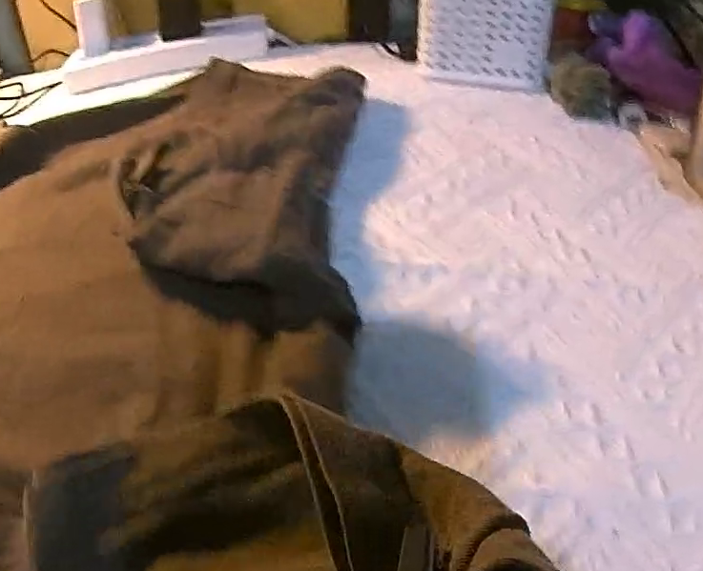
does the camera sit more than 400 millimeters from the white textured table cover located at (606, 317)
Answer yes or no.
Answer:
No
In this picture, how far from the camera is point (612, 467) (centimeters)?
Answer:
16.7 centimeters, roughly.
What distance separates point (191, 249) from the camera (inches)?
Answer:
It's roughly 8.9 inches from the lens.
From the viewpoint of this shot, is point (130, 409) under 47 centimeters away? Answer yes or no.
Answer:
Yes
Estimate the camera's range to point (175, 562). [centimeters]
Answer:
14.2 centimeters.
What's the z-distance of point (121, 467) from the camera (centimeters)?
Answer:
Close to 15.4 centimeters.
